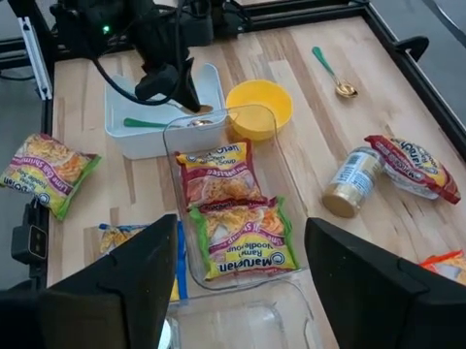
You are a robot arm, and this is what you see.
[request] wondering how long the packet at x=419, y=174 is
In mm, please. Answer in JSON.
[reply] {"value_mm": 156}
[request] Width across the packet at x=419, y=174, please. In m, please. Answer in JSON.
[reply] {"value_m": 0.069}
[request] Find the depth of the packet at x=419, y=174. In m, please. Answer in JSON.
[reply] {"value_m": 0.462}
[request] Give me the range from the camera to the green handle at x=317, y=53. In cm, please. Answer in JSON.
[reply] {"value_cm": 69.3}
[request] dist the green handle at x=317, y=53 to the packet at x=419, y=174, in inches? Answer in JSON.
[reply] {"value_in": 14.2}
